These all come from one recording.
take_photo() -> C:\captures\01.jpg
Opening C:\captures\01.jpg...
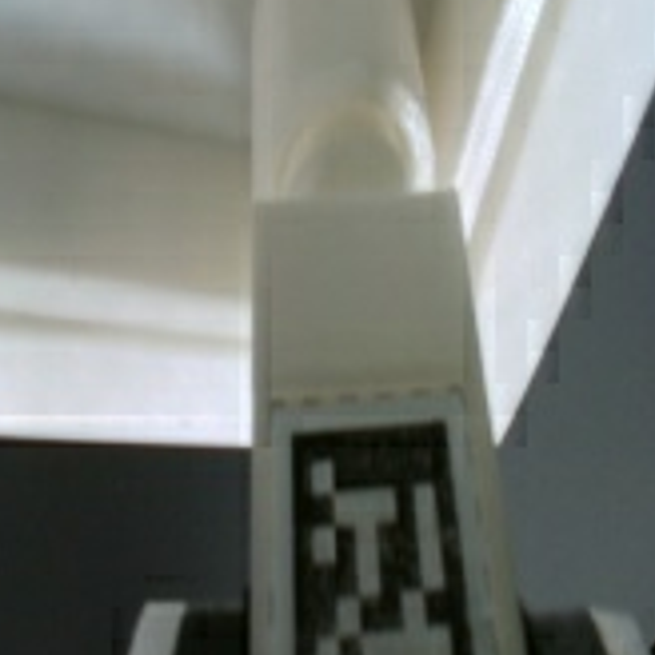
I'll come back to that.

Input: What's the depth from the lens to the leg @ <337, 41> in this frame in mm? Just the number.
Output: 103
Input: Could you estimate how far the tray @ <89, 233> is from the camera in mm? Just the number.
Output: 123
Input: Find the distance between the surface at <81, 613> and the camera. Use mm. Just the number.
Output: 237
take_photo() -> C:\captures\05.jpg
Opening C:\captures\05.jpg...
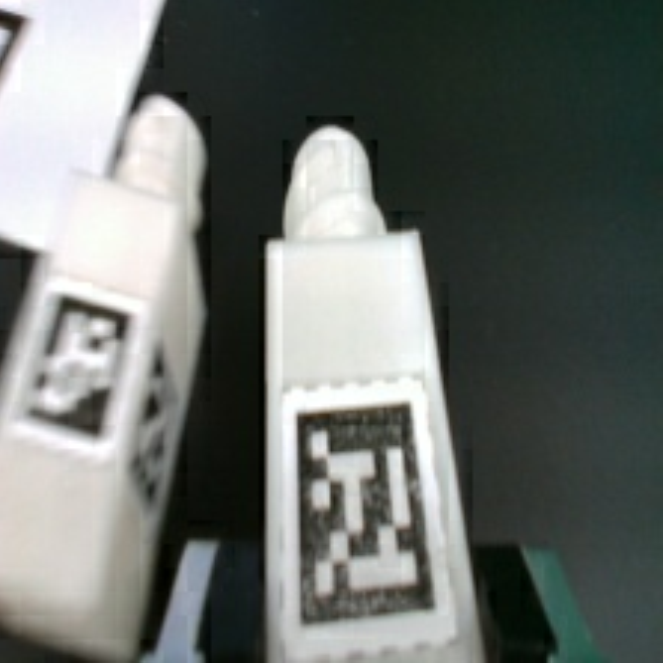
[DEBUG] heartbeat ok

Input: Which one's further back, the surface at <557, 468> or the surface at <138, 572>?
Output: surface at <557, 468>
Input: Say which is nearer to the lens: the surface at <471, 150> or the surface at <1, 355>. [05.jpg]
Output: surface at <1, 355>
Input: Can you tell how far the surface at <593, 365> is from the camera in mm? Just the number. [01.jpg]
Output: 191
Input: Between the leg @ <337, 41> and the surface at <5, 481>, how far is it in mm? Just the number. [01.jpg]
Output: 145
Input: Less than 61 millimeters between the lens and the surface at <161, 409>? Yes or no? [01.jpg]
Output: no
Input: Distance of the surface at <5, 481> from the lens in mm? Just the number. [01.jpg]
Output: 195
